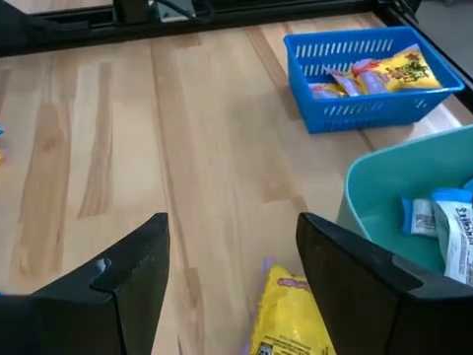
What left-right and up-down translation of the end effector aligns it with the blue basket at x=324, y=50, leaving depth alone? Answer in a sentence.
The offset is 4.7 in right and 2.4 in up.

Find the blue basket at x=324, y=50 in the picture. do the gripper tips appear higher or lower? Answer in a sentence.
The gripper tips are lower in the picture.

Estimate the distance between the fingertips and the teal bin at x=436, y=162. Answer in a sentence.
I'd put it at 9.0 in.

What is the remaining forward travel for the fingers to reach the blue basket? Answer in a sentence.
It's 12.1 in.

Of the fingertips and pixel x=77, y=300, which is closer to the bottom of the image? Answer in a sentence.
Pixel x=77, y=300 is closer to the bottom edge than the fingertips.

